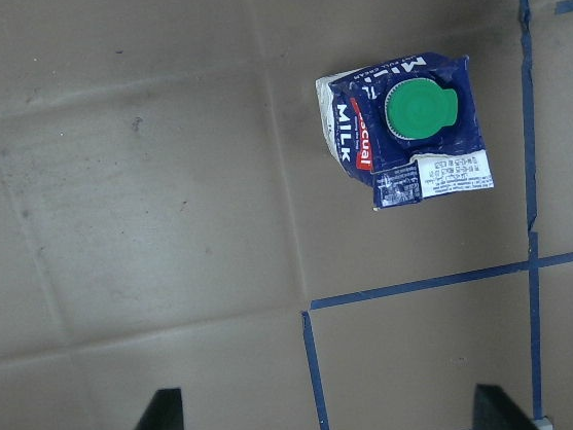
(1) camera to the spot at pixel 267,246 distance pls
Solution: Approximately 18.5 in.
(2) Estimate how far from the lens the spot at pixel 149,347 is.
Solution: Approximately 19.5 in.
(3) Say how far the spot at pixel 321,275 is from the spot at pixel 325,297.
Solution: Approximately 1.0 in.
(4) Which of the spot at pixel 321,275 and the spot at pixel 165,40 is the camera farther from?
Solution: The spot at pixel 321,275.
